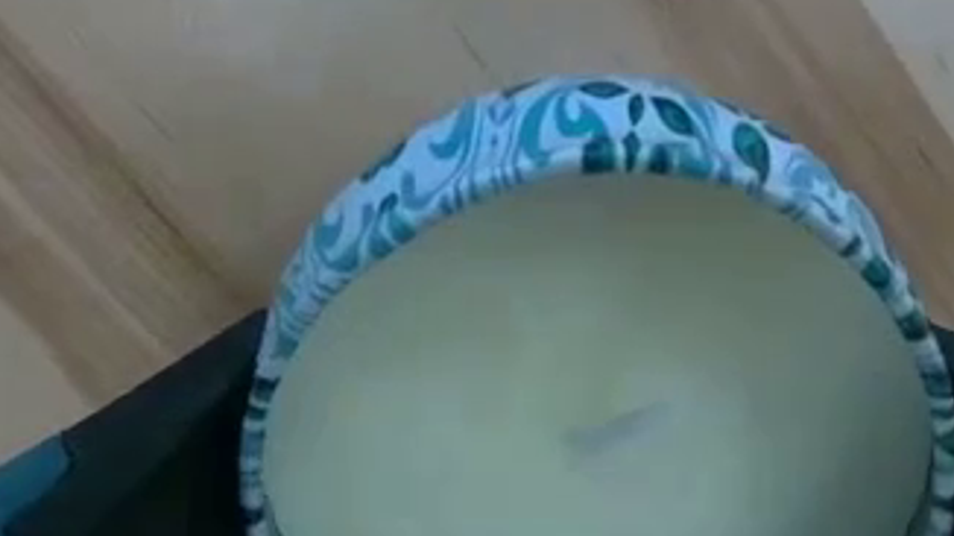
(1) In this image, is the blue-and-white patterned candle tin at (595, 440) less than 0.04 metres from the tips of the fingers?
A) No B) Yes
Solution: B) Yes
